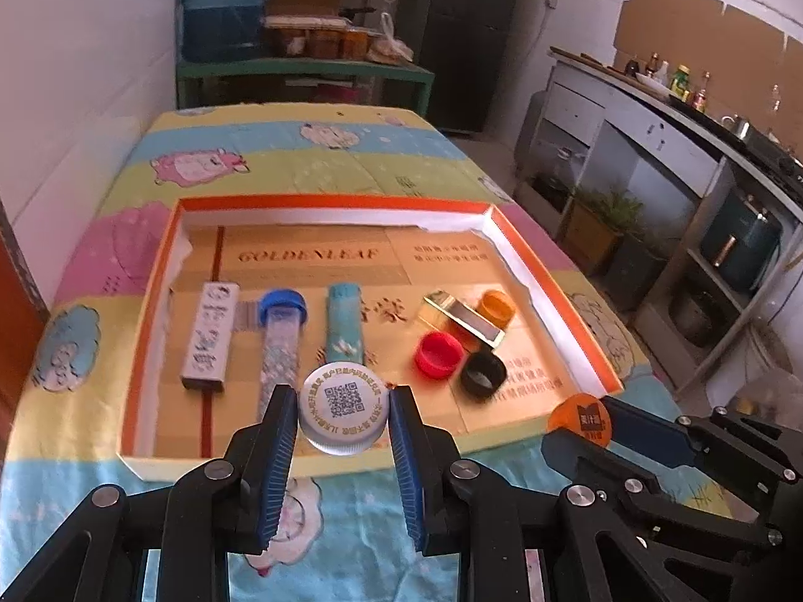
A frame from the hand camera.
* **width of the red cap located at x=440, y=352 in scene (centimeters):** 3
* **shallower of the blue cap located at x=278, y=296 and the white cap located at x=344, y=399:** white cap
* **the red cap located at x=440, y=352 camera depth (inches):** 10
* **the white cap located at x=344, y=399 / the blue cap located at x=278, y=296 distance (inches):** 5
